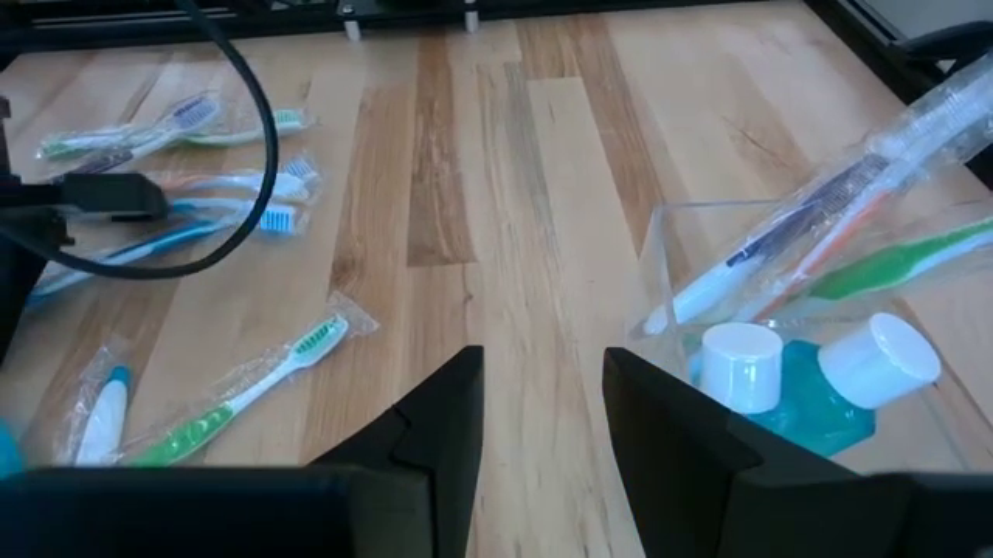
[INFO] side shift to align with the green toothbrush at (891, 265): right 11.2 cm
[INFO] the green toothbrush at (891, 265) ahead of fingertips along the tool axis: 5.0 cm
